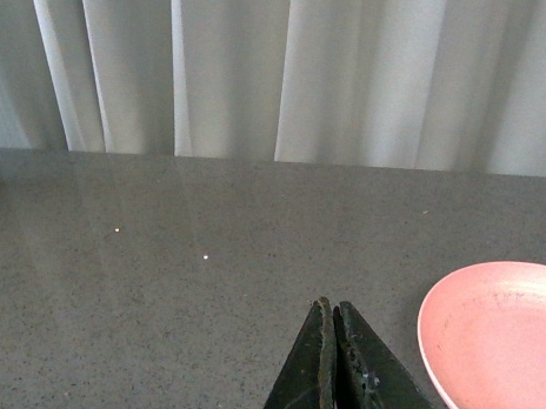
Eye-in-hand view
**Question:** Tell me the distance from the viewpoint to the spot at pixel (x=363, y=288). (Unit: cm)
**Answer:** 46.3 cm.

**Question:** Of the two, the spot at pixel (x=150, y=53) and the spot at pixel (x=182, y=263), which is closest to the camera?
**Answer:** The spot at pixel (x=182, y=263).

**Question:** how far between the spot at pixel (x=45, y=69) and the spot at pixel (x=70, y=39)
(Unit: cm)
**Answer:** 9.8 cm.

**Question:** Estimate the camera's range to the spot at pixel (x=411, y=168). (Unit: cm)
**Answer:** 70.1 cm.

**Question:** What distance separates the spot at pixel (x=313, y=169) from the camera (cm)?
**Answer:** 69.9 cm.

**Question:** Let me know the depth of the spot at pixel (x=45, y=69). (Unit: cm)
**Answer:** 71.1 cm.

